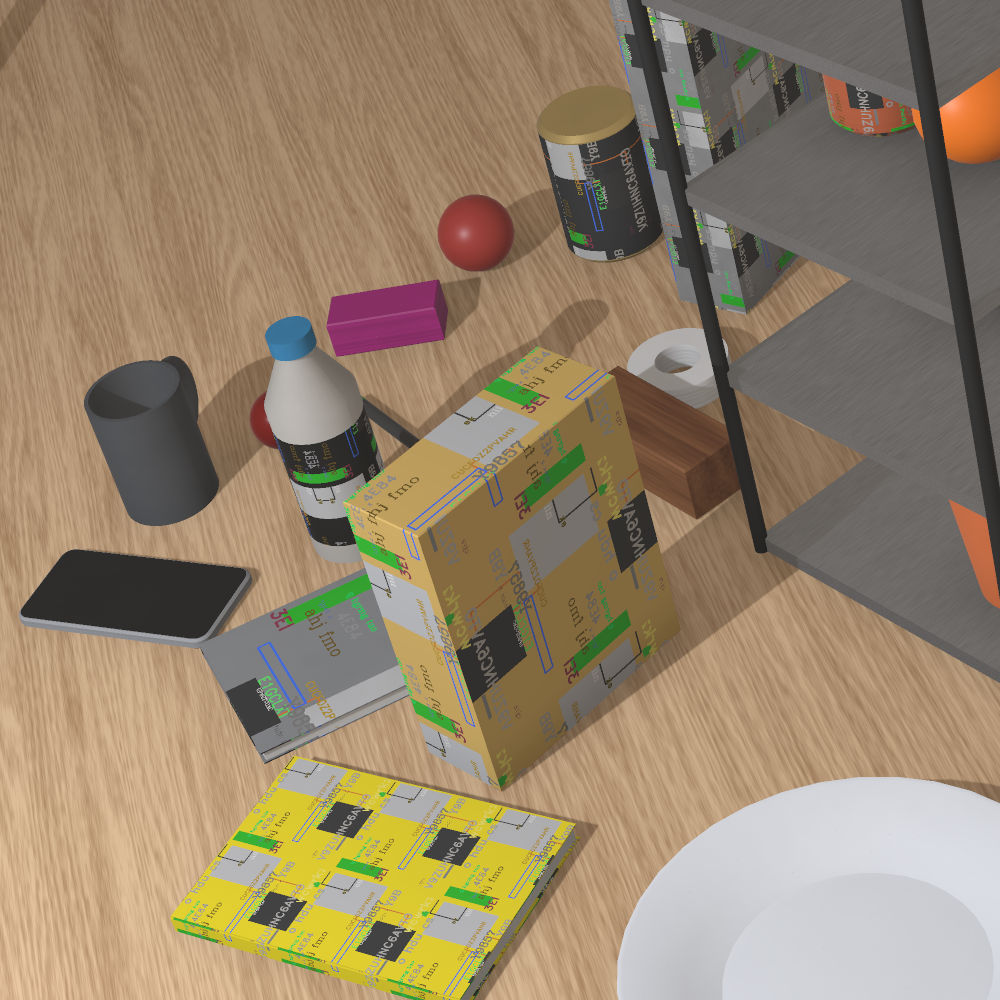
please estimate depth for the box located at <516, 565>
A rough figure will do. -> The depth of the box located at <516, 565> is 1.6 meters.
Estimate the distance from the camera to the book located at <377, 881>. A rough figure will do. -> The depth of the book located at <377, 881> is 1.6 meters.
Could you estimate how far the ball located at <475, 233> is from the camera? A rough figure will do. -> Measured from the camera, the ball located at <475, 233> is 2.0 meters away.
Of the two, point <324, 614> and point <871, 285>, which one is farther back? -> Of point <324, 614> and point <871, 285>, the more remote from the camera is point <324, 614>.
